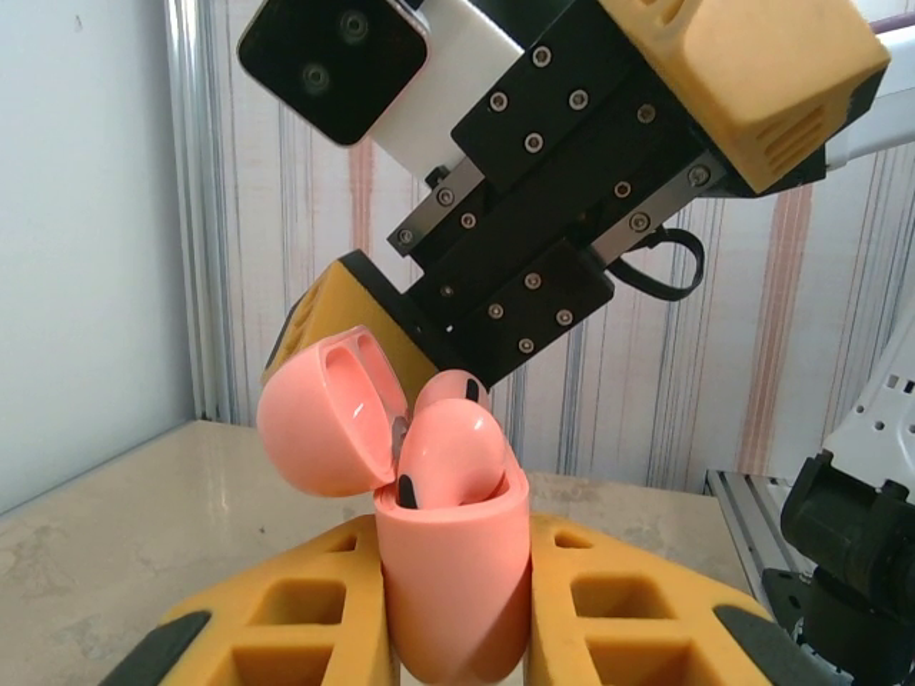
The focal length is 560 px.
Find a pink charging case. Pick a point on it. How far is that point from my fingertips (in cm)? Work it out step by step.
Where the fingertips would meet: pixel (456, 542), depth ≈ 9.4 cm
Pink charging case: pixel (455, 563), depth ≈ 6.8 cm
Forward = object depth − fingertip depth = 6.8 − 9.4 = -2.6 cm
Right of the fingertips ≈ 0.0 cm
Down from the fingertips ≈ -0.7 cm
Total distance = √(forward² + right² + down²) = √((-2.6)² + 0.0² + (-0.7)²) = 2.7 cm
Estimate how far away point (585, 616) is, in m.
0.07
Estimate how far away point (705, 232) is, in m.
0.65
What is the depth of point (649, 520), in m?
0.59
